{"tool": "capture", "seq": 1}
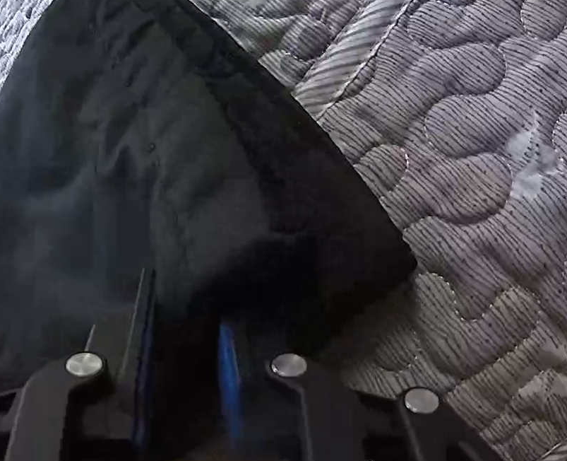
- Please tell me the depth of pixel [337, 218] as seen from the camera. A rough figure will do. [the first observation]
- 0.13 m.
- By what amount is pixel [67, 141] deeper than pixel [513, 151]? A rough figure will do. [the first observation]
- About 0.07 m.
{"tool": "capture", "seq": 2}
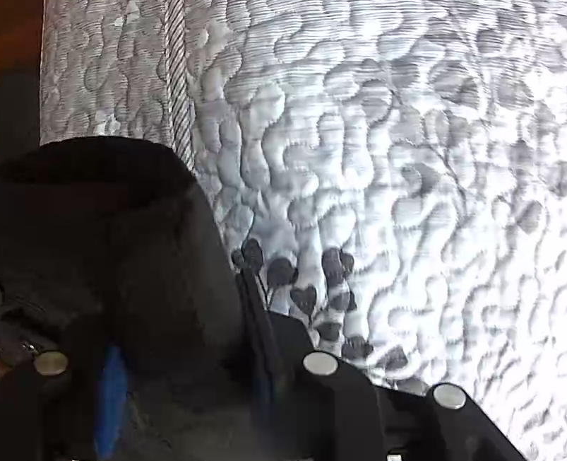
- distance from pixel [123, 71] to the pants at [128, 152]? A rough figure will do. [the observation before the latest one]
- Straight line: 0.04 m.
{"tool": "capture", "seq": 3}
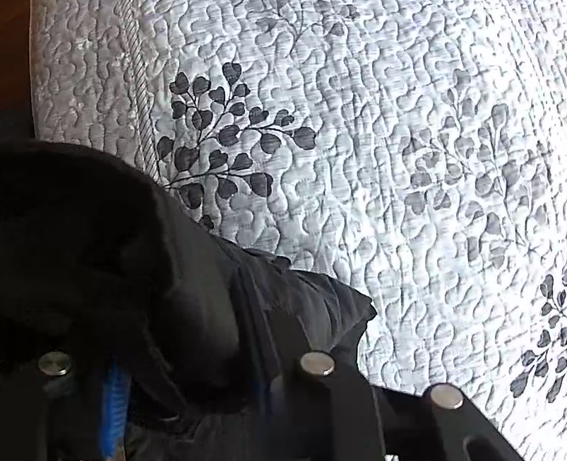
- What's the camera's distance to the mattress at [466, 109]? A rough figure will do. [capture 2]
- About 0.25 m from the camera.
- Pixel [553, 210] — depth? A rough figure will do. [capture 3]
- It's 0.44 m away.
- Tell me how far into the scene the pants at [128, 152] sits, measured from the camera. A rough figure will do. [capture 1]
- About 0.16 m from the camera.
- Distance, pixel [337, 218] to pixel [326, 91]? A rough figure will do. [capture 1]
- 0.05 m or so.
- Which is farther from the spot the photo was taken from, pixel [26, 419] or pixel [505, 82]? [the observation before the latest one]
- My answer is pixel [505, 82].
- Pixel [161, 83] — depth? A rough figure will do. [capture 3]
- 0.44 m.
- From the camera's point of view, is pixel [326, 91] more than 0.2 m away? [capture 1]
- no
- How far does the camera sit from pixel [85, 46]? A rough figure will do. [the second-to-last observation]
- Depth: 0.30 m.
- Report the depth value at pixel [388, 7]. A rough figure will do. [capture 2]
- Roughly 0.25 m.
